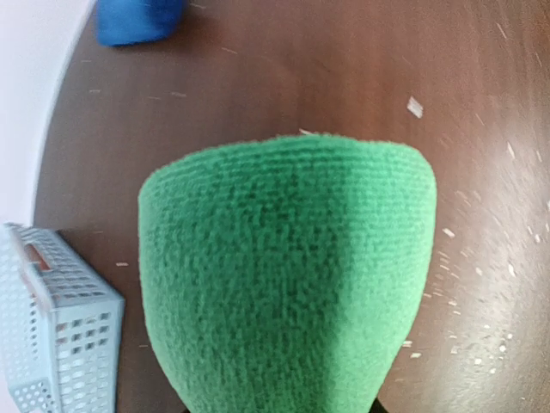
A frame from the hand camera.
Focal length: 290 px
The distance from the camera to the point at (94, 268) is 26.0 centimeters.
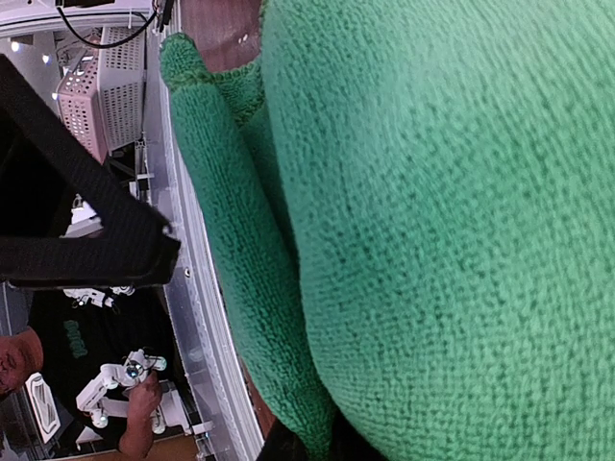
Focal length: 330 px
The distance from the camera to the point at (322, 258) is 5.7 centimeters.
